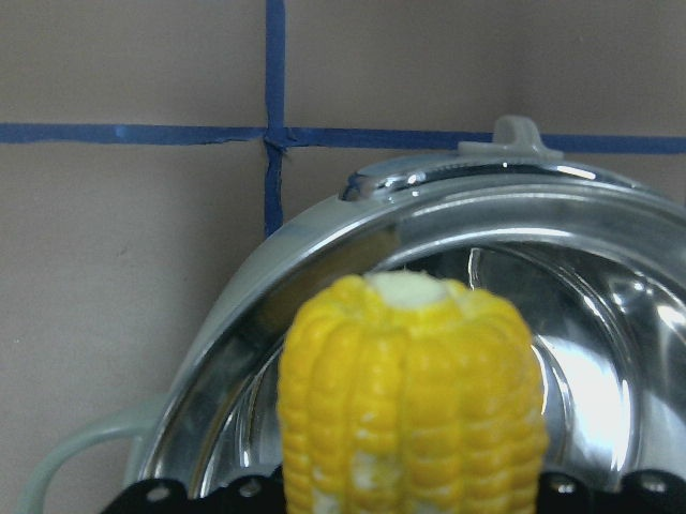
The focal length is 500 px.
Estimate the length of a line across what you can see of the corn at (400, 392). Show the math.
Actual size ~ 6.1 cm
Endpoints: (278, 392), (541, 392)
Size in pixels = 541 - 278 = 263 px
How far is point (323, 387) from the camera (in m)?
0.107
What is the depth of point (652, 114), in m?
0.268
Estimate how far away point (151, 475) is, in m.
0.143
